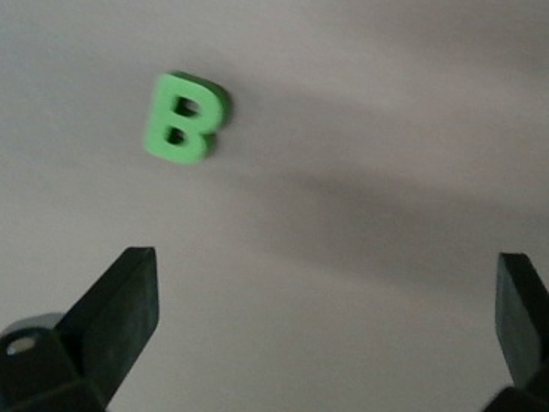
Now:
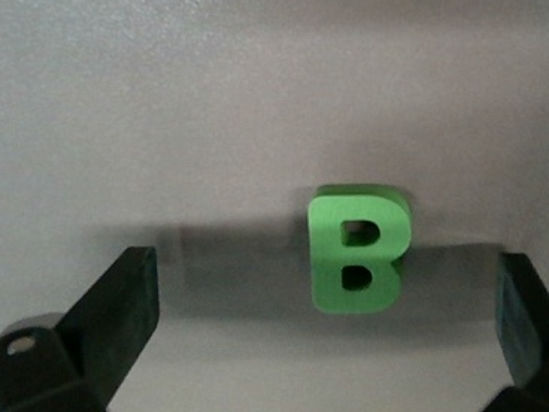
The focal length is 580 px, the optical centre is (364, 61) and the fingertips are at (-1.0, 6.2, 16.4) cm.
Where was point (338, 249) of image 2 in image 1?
[168, 112]
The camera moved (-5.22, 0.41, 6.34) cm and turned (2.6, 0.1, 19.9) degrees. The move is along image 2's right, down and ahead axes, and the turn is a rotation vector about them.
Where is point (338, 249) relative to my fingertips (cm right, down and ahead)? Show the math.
In image 1: (168, 112)
Lens distortion: small
Without the rotation = (168, 112) rotated by (-2.6, -0.1, -19.9) degrees = (199, 203)
Disparity in x = 199 - 338 = -139 px
Pixels from centre = 199 - 364 = -165 px
Depth = (focal length * move right - pixels from centre * move ahead) / disparity = (580 * (-5.22) - (-165) * 6.34) / (-139) = (-3027.6 - (-1046.1)) / (-139) = -1981.5 / (-139) = 14.3 cm
Right of the camera = (x - centre x) * depth / focal length = (338 - 364) * 14.3 / 580 = -0.6 cm
Down from the camera = (y - centre y) * depth / focal length = (249 - 61) * 14.3 / 580 = 4.6 cm
Offset = (right, down, depth) - fingertips = (-0.6, 4.6, 14.3) - (-1.0, 6.2, 16.4) = (0.4, -1.6, -2.1) cm
Between the fingers? maybe
